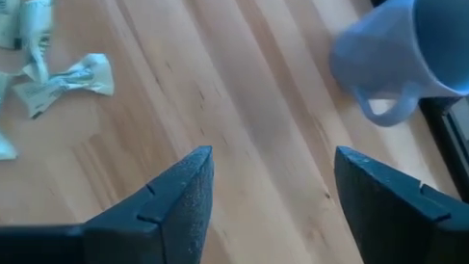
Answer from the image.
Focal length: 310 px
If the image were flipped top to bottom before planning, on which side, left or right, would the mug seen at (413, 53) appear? right
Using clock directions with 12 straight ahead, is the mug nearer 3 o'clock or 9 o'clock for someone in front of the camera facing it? 9 o'clock
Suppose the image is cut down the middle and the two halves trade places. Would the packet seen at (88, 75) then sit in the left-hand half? no
